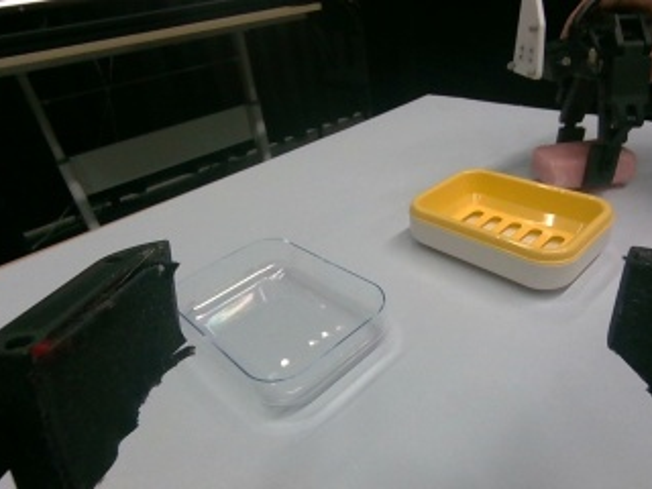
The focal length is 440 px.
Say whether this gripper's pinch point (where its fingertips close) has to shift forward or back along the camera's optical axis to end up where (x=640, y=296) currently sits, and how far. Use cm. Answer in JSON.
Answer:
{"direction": "back", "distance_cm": 3.4}

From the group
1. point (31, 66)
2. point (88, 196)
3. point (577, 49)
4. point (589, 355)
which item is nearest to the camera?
point (589, 355)

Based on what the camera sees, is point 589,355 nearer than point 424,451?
No

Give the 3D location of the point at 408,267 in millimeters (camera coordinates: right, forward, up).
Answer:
(63, 332, -18)

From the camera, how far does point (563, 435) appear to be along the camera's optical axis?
0.658 ft

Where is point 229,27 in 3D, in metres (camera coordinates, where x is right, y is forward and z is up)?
(-0.277, 1.282, 0.626)

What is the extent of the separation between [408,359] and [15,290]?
0.34 metres

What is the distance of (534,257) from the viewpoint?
27.0 cm

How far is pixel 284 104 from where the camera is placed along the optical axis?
220.1cm

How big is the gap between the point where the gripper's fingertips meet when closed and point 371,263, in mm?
235

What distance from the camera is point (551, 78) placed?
1.188 feet

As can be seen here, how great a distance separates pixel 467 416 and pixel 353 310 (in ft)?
0.35

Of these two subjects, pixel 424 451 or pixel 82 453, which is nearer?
pixel 82 453

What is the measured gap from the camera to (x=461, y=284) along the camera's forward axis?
306 millimetres

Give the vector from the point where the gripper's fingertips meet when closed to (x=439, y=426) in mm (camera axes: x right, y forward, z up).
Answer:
(39, 103, -84)

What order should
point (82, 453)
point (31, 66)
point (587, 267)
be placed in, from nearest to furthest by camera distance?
point (82, 453) → point (587, 267) → point (31, 66)

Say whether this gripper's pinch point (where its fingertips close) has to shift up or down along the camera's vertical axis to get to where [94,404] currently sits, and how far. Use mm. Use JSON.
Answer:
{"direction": "down", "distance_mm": 17}

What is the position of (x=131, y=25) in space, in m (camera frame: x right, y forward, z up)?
(-0.489, 1.132, 0.553)

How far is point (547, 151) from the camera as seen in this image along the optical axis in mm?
393

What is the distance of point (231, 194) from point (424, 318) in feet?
0.96

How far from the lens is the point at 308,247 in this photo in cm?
37.9

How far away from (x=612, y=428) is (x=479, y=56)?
0.99 m

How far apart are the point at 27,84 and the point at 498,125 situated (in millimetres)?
1500

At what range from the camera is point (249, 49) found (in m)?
2.00

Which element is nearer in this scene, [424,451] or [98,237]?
[424,451]

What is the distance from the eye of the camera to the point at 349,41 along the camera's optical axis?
7.238 ft

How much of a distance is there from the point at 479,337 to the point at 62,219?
189.1 centimetres
